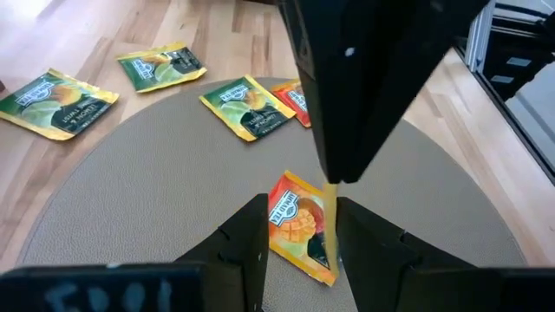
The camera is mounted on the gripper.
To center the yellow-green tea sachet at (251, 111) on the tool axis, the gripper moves 4cm to the left and 0cm up.
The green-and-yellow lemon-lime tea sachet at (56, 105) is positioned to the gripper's left.
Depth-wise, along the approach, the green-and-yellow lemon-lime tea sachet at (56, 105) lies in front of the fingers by 15cm.
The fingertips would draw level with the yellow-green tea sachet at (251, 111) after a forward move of 18cm.
